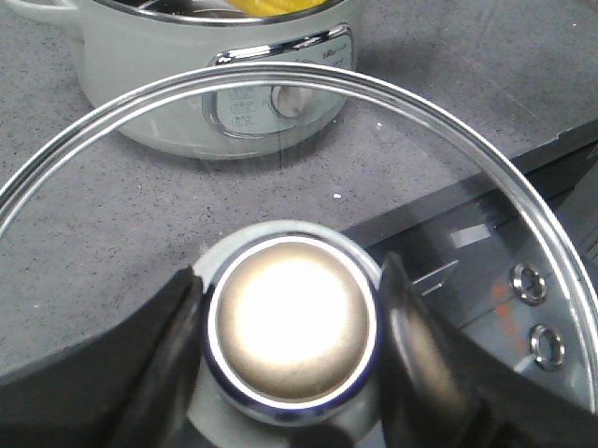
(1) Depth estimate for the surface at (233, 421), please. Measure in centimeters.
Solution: 10.5
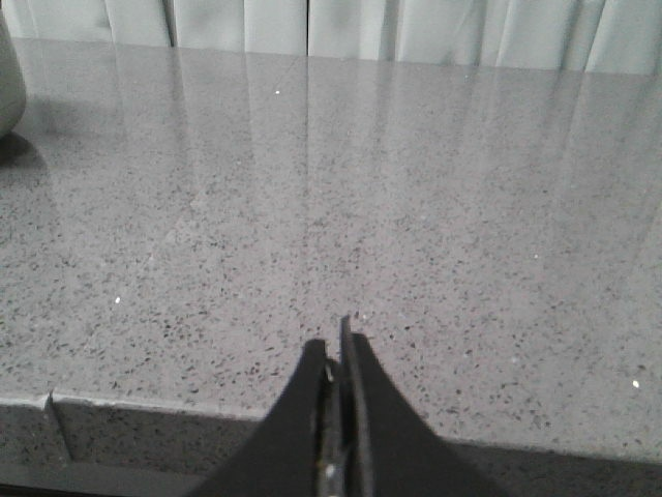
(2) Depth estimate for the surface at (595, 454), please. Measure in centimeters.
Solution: 18.0
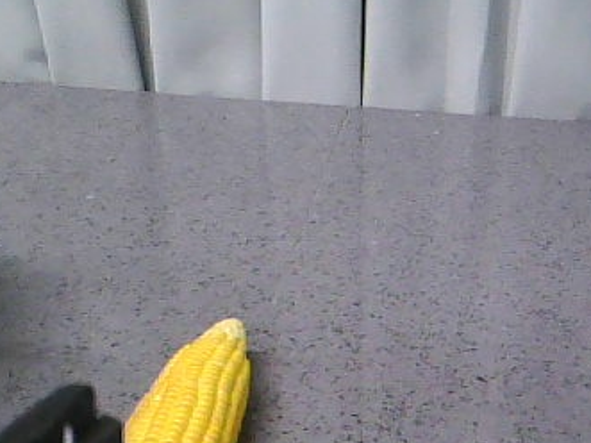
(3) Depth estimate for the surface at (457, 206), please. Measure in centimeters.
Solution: 62.2
